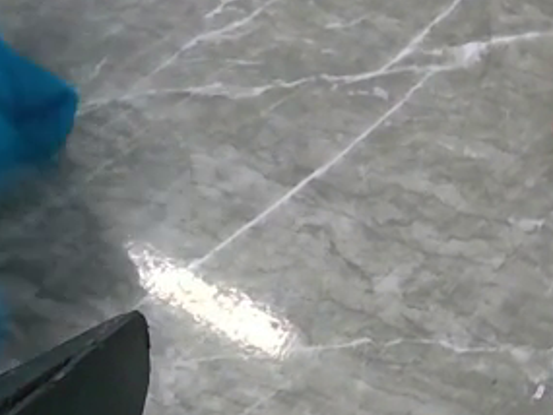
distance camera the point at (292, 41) 42.7 cm
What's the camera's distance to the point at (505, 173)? 38.3 cm
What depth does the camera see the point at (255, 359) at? 36.4 cm
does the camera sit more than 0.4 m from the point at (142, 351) no
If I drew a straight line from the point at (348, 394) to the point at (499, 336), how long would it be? 7.7 cm
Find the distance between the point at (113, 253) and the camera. 39.4 cm
